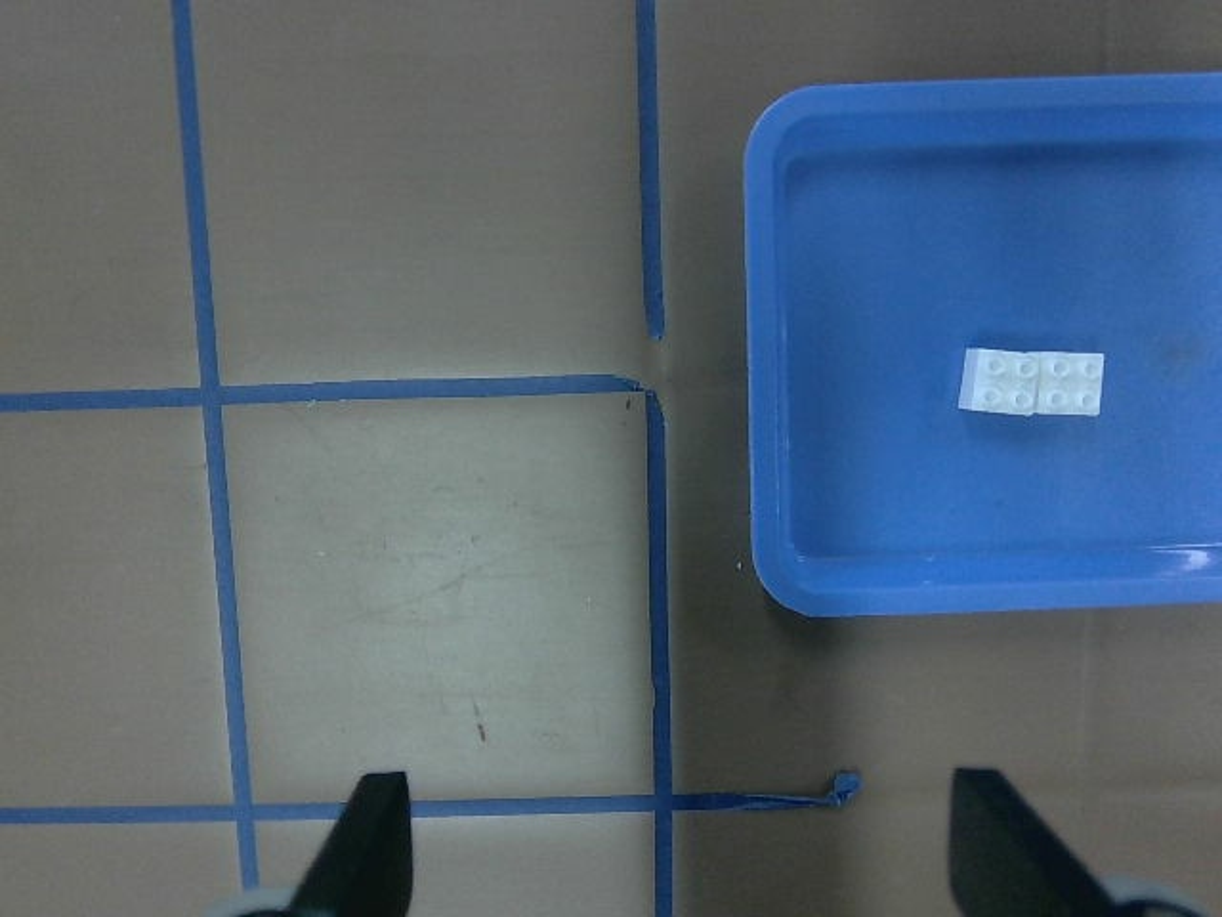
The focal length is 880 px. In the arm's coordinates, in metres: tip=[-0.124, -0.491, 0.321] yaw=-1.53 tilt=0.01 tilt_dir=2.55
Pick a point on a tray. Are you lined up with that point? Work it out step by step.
Tray: pixel (930, 220)
Spot straight below the gripper: (643, 496)
Offset right in the picture ≈ 0.153 m
Offset up in the picture ≈ 0.147 m
Picture right, in the arm's axes = (cos(yaw), sin(yaw)) = (cos(-1.53), sin(-1.53)) = (0.041, -0.999)
Picture up, in the arm's axes = (-sin(yaw), cos(yaw)) = (0.999, 0.041)
Move = offset right × picture right + offset up × picture up = 0.153 × (0.041, -0.999) + 0.147 × (0.999, 0.041) = (0.153, -0.147) m
New position = tip + move = (-0.124, -0.491) + (0.153, -0.147) = (0.029, -0.638) m
Distance to move = √(0.153² + (-0.147)²) = 0.212 m
Lined up (within 0.02 m)? 0.212 ≥ 0.02, so no
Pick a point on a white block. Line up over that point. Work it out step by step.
White block: pixel (999, 377)
Spot straight below the gripper: (643, 496)
Offset right in the picture ≈ 0.185 m
Offset up in the picture ≈ 0.064 m
Picture right, in the arm's axes = (cos(yaw), sin(yaw)) = (cos(-1.53), sin(-1.53)) = (0.041, -0.999)
Picture up, in the arm's axes = (-sin(yaw), cos(yaw)) = (0.999, 0.041)
Move = offset right × picture right + offset up × picture up = 0.185 × (0.041, -0.999) + 0.064 × (0.999, 0.041) = (0.072, -0.182) m
New position = tip + move = (-0.124, -0.491) + (0.072, -0.182) = (-0.052, -0.673) m
Distance to move = √(0.072² + (-0.182)²) = 0.196 m
Already lined up (within 0.02 m)? 0.196 ≥ 0.02, so no
